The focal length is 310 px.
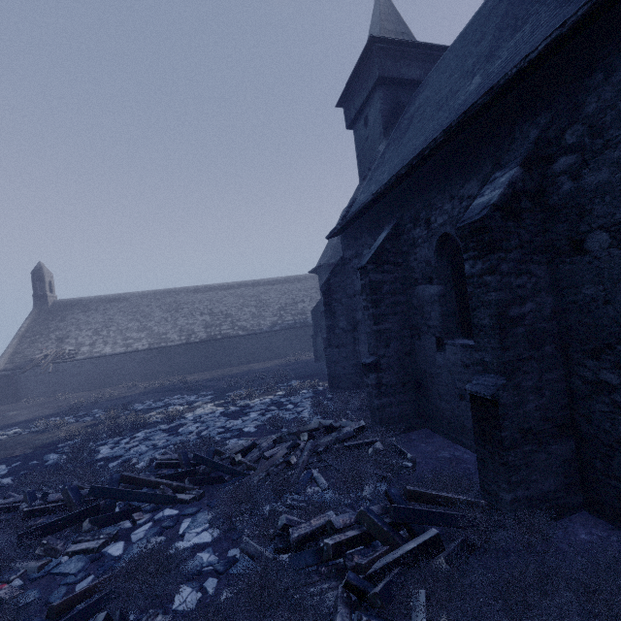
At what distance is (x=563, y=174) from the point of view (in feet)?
15.7

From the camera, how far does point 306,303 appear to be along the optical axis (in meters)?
35.1

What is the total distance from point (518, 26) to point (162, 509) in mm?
12342

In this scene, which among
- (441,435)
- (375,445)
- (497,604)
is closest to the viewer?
(497,604)

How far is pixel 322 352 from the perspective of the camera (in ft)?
81.0

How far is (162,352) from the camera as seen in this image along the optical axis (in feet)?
95.2

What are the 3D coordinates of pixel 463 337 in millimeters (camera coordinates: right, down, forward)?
(3859, 674, 7840)

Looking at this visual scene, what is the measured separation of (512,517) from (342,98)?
63.0 feet

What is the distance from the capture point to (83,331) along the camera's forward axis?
29641 mm

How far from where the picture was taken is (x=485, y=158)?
6.09 metres

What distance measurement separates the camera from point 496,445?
4.91 metres

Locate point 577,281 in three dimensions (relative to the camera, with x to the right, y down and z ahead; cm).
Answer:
(410, -44, 476)

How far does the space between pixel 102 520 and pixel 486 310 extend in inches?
328

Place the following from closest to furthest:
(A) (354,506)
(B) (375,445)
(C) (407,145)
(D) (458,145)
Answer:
(A) (354,506), (D) (458,145), (B) (375,445), (C) (407,145)

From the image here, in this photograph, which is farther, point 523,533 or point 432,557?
point 523,533

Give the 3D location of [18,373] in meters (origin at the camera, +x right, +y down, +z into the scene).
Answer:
(-23.93, 5.14, 25.48)

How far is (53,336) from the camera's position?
28938mm

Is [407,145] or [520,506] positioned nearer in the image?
[520,506]

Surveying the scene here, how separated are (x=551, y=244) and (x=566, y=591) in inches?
183

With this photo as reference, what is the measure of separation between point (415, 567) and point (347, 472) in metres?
2.63

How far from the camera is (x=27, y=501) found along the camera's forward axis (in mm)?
7070

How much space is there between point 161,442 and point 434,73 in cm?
1729
